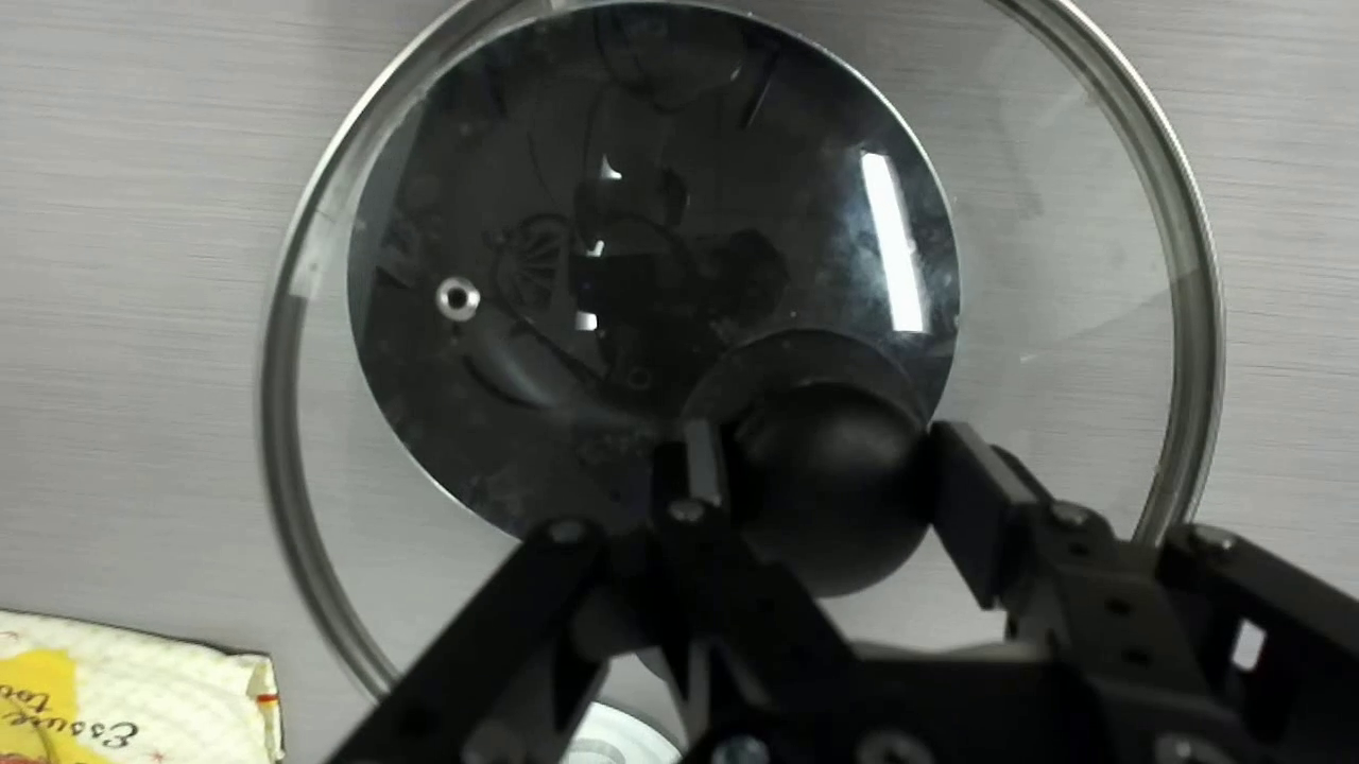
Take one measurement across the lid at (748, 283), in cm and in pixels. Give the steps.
Real span: about 24.4 cm
Edge pixels: (262, 378), (1196, 197)
Span in the image = sqrt((1196 - 262)^2 + (378 - 197)^2) = 951 px
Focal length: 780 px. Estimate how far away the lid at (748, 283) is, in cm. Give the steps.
Distance from the camera = focal length * real span / span in the image = 780 * 24.4 / 951 = 20.0 cm
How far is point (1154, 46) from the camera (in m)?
0.348
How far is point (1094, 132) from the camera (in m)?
0.373
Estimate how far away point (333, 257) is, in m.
0.193
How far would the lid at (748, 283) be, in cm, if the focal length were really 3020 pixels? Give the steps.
Distance from the camera = focal length * real span / span in the image = 3020 * 24.4 / 951 = 77.5 cm
